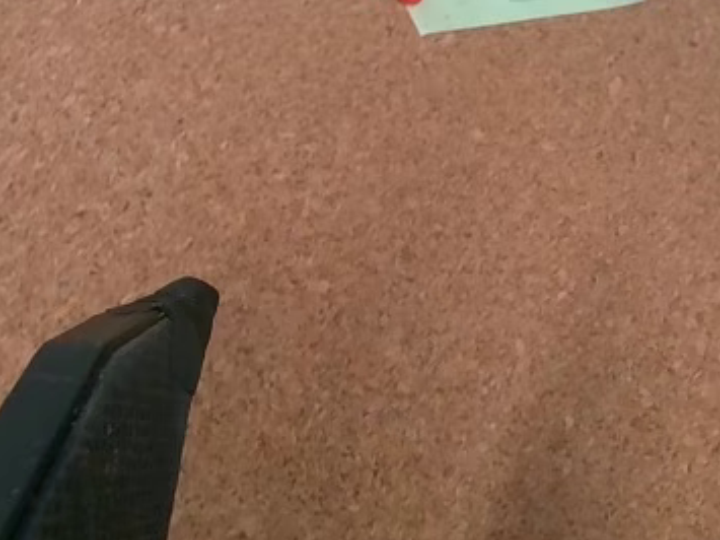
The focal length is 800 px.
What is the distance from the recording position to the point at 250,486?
0.510ft

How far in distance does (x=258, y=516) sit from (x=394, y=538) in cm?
2.6

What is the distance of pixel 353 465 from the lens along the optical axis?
0.522ft

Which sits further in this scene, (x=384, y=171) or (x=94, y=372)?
(x=384, y=171)

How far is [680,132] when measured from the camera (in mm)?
213

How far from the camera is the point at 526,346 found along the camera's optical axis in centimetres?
17.5

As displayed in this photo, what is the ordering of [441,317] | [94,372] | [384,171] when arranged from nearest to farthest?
[94,372]
[441,317]
[384,171]

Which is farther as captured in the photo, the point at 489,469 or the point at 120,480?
the point at 489,469

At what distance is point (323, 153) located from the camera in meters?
0.200

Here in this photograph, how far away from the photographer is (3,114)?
0.199m

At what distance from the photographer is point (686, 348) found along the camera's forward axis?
17.8 cm

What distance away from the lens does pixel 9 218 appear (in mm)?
183

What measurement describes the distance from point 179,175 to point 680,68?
14.5cm

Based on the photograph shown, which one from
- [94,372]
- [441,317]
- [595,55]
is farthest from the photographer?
[595,55]

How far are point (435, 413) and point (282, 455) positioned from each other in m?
0.032

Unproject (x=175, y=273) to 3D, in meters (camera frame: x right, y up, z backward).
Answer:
(-0.040, -0.001, -0.179)

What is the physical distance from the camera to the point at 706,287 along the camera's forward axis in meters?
0.187

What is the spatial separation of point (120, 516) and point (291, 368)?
0.093 metres

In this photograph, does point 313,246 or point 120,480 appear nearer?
point 120,480

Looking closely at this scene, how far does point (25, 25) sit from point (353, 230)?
0.107 meters

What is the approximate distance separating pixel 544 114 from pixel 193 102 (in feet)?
0.302

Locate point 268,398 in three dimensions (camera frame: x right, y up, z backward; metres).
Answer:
(-0.018, -0.026, -0.165)

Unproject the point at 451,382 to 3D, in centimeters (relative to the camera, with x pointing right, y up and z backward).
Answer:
(1.9, -2.4, -17.0)
